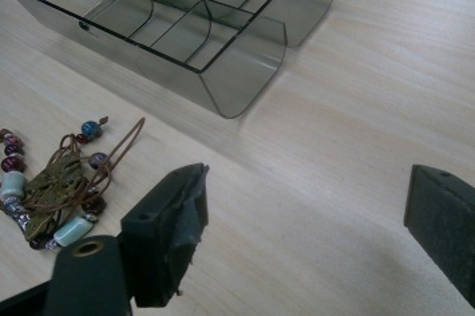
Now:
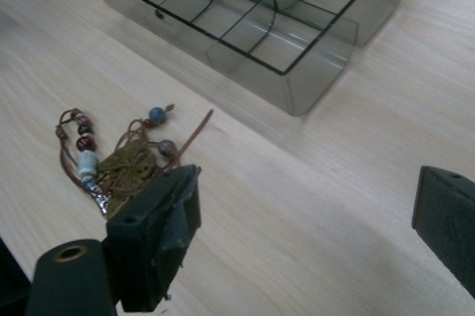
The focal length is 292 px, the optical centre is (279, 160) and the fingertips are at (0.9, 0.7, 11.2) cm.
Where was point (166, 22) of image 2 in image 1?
[93, 33]
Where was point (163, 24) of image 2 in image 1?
[92, 37]
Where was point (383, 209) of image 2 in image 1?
[319, 204]
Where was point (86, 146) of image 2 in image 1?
[12, 167]
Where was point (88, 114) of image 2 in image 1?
[19, 134]
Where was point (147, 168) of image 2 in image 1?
[73, 181]
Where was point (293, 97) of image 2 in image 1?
[215, 95]
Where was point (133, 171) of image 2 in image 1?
[58, 187]
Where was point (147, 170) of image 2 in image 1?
[73, 184]
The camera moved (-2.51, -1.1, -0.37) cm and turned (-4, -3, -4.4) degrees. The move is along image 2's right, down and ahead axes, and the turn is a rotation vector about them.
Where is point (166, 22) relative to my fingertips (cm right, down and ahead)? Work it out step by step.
In image 1: (93, 33)
Lens distortion: small
With the camera's turn undone = (93, 33) rotated by (4, 3, 4.4) degrees = (119, -1)
Disparity in x = 119 - 166 = -47 px
Pixels from centre = 119 - 279 = -160 px
Depth = (focal length * move right - pixels from centre * move ahead) / disparity = (292 * (-2.51) - (-160) * (-0.37)) / (-47) = (-732.92 - 59.2) / (-47) = -792.12 / (-47) = 16.9 cm
Right of the camera = (x - centre x) * depth / focal length = (166 - 279) * 16.9 / 292 = -6.5 cm
Down from the camera = (y - centre y) * depth / focal length = (22 - 160) * 16.9 / 292 = -8.0 cm
Offset = (right, down, depth) - fingertips = (-6.5, -8.0, 16.9) - (0.9, 0.7, 11.2) = (-7.4, -8.7, 5.7) cm
If I closed now, would that point be between the fingertips? no
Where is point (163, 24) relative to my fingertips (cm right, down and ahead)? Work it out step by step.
In image 1: (92, 37)
Lens distortion: small
With the camera's turn undone = (92, 37) rotated by (4, 3, 4.4) degrees = (118, 3)
Disparity in x = 118 - 163 = -45 px
Pixels from centre = 118 - 279 = -161 px
Depth = (focal length * move right - pixels from centre * move ahead) / disparity = (292 * (-2.51) - (-161) * (-0.37)) / (-45) = (-732.92 - 59.57) / (-45) = -792.49 / (-45) = 17.6 cm
Right of the camera = (x - centre x) * depth / focal length = (163 - 279) * 17.6 / 292 = -7.0 cm
Down from the camera = (y - centre y) * depth / focal length = (24 - 160) * 17.6 / 292 = -8.2 cm
Offset = (right, down, depth) - fingertips = (-7.0, -8.2, 17.6) - (0.9, 0.7, 11.2) = (-7.9, -8.9, 6.4) cm
If I closed now, would that point be between the fingertips? no
